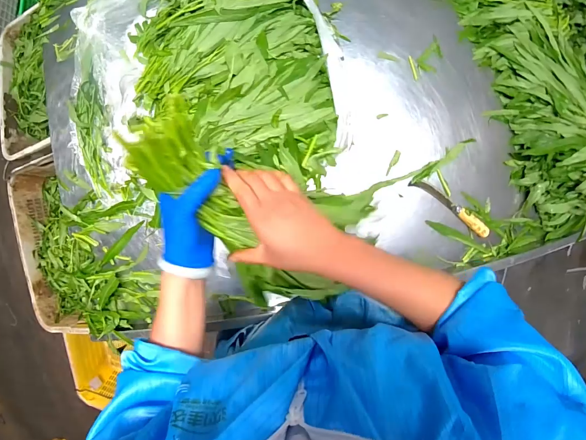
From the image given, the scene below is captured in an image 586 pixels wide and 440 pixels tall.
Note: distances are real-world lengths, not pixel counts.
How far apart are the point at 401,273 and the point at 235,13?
1.789ft

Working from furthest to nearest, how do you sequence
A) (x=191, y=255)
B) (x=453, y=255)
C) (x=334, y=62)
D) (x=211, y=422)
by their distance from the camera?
(x=453, y=255), (x=334, y=62), (x=191, y=255), (x=211, y=422)

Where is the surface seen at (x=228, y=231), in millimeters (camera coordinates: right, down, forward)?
(-76, 13, 396)

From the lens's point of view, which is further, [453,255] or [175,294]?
[453,255]

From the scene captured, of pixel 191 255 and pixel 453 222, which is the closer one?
pixel 191 255

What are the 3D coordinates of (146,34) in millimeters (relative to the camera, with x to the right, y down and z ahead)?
(-284, -383, 569)

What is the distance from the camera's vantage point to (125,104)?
62.6 centimetres

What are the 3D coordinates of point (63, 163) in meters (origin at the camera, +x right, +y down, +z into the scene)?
(-0.516, -0.134, 0.639)

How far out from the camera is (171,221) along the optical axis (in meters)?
0.358

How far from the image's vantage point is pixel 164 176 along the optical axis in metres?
0.323

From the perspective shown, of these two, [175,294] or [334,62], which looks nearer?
[175,294]

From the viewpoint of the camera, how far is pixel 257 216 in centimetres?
37.6

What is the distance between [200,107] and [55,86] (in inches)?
15.75

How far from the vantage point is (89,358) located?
1235 mm

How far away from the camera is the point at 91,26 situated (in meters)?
0.597

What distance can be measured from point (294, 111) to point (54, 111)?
558 mm

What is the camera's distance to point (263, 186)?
0.391 m

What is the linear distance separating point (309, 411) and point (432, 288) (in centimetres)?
19.8

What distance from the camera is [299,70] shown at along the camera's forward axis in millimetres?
576

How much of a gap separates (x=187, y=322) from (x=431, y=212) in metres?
0.492

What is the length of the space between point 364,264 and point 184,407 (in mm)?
227

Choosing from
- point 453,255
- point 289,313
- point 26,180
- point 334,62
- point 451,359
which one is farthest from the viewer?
point 26,180

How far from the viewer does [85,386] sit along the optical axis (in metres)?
1.210
